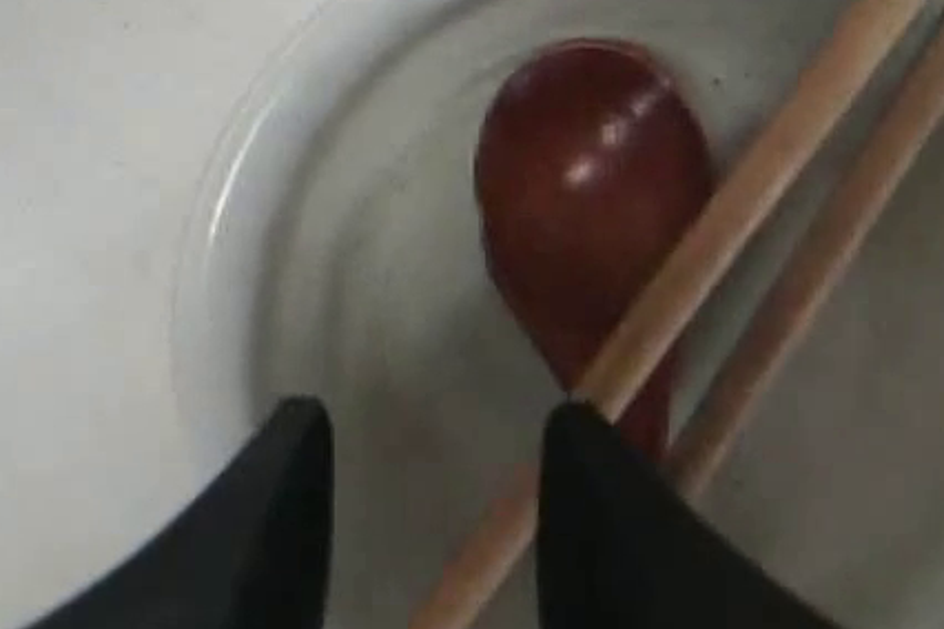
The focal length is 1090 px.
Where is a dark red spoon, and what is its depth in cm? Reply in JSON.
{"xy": [592, 151], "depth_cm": 17.7}
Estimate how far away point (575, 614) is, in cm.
9.9
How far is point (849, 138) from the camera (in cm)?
18.2
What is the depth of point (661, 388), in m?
0.18
